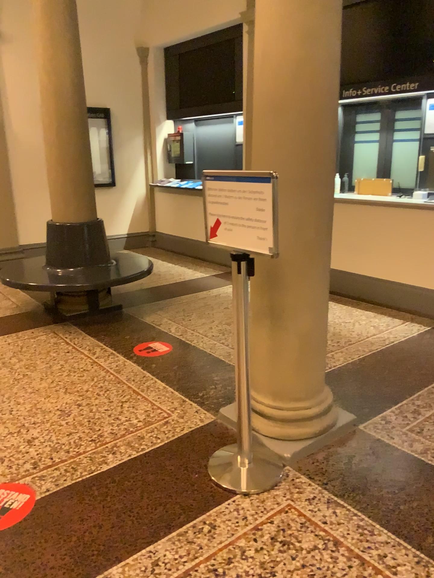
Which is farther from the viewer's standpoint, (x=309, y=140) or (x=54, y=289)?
(x=54, y=289)

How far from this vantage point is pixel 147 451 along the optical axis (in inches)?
93.7

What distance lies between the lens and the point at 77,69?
13.4ft

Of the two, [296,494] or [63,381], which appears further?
[63,381]

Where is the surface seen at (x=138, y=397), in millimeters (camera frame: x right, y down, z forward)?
(-476, 699, 2916)

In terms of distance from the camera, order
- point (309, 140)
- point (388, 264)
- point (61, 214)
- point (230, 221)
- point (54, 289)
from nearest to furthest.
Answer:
point (230, 221), point (309, 140), point (54, 289), point (61, 214), point (388, 264)

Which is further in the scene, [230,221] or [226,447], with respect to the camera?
[226,447]

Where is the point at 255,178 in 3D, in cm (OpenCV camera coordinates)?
(15, -40, 182)

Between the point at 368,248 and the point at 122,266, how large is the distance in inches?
95.1

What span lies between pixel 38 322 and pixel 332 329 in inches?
100

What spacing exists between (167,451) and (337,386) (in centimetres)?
121

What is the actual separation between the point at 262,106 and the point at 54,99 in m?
2.60

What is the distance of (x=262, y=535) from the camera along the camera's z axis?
6.05ft

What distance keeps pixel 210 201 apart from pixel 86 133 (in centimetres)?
271

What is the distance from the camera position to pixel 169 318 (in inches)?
170

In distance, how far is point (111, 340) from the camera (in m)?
3.81

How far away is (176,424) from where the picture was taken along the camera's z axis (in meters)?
2.62

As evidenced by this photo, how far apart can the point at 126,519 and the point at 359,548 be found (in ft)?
2.98

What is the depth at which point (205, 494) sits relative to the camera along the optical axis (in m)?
2.07

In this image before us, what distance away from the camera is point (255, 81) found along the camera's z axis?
2.07 m

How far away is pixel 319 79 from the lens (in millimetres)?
2016

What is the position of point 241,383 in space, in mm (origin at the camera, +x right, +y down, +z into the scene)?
(124, 488, 2307)

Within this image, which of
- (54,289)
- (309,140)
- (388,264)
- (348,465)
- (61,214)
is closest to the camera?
(309,140)
